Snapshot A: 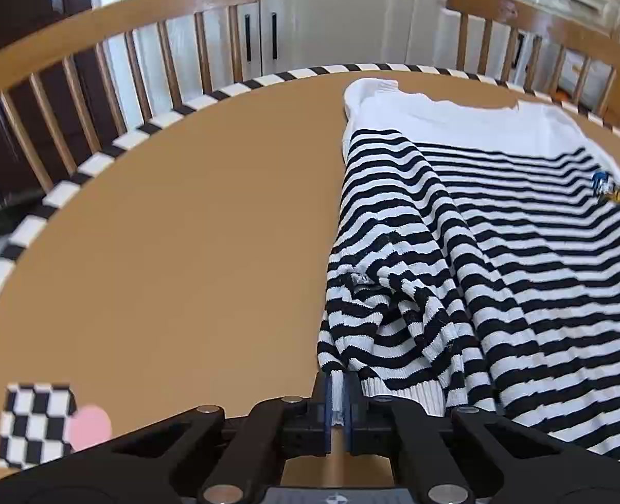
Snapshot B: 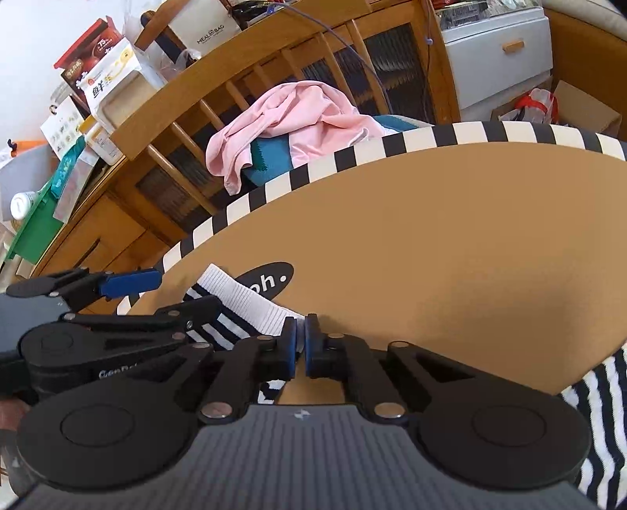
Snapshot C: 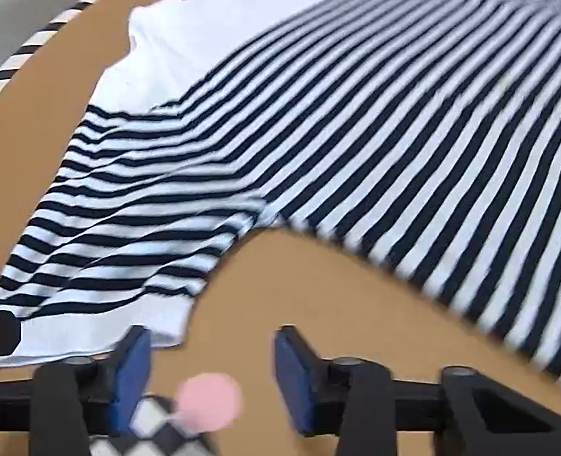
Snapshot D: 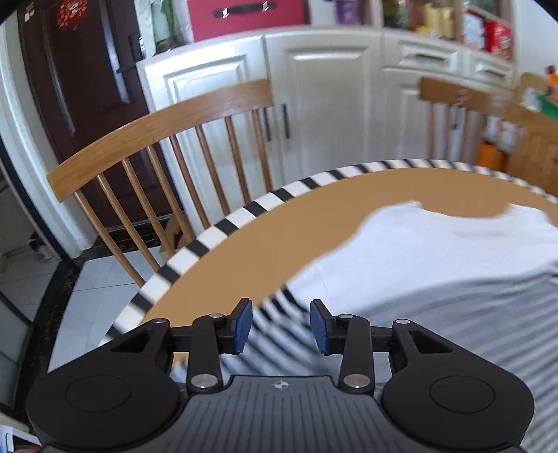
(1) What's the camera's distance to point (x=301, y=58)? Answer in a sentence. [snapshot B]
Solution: From the lens, point (x=301, y=58) is about 407 mm away.
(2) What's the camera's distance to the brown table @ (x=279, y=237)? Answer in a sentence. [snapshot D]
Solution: The distance from the camera to the brown table @ (x=279, y=237) is 279 mm.
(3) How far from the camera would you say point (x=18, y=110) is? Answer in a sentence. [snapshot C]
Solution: The z-distance from the camera to point (x=18, y=110) is 366 mm.
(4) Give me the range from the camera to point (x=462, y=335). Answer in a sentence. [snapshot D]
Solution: Measured from the camera, point (x=462, y=335) is 165 mm away.
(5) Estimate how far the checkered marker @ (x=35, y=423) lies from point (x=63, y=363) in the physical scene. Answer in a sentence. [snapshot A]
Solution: The Euclidean distance from point (x=63, y=363) to the checkered marker @ (x=35, y=423) measures 34 mm.
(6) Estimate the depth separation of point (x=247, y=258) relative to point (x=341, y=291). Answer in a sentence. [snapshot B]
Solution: Point (x=247, y=258) sits deeper in the scene than point (x=341, y=291), by 55 mm.
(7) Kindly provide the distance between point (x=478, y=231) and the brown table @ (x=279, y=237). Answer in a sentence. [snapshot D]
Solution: The distance separating point (x=478, y=231) and the brown table @ (x=279, y=237) is roughly 236 mm.
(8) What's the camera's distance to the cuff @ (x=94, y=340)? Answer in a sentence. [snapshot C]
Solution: In camera coordinates, the cuff @ (x=94, y=340) has a depth of 217 mm.
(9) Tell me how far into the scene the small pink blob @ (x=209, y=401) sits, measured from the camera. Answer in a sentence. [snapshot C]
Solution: The depth of the small pink blob @ (x=209, y=401) is 197 mm.
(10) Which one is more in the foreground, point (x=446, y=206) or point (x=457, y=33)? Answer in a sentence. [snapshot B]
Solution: Comparing point (x=446, y=206) and point (x=457, y=33), the smaller distance from the camera belongs to point (x=446, y=206).
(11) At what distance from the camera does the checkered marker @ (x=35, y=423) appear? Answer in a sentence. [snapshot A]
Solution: The camera sees the checkered marker @ (x=35, y=423) at a depth of 130 mm.
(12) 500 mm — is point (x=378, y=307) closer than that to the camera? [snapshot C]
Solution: Yep.
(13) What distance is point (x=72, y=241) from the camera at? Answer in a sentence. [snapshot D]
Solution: From where the picture was taken, point (x=72, y=241) is about 1447 mm away.
